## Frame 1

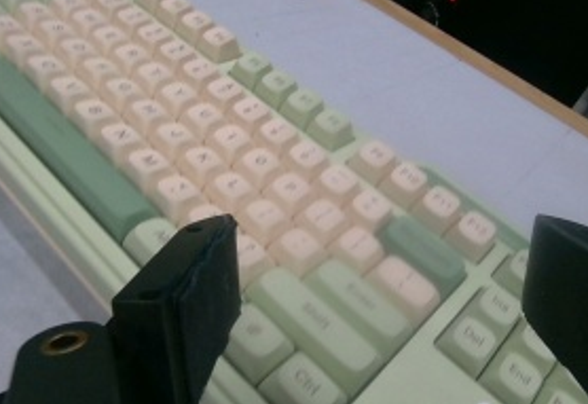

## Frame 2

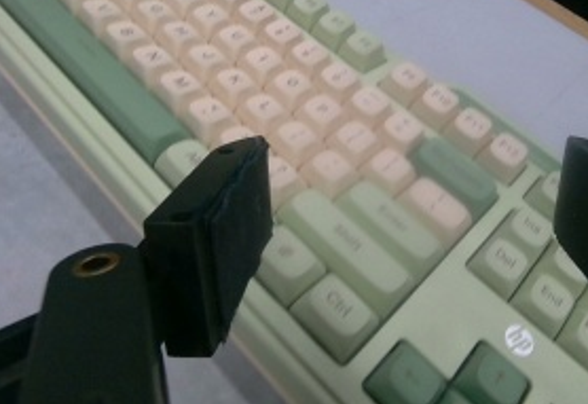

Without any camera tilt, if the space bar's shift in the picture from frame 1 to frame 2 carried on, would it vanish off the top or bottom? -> Top
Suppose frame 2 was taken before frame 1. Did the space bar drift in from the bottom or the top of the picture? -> The top
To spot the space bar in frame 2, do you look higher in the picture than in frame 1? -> Yes
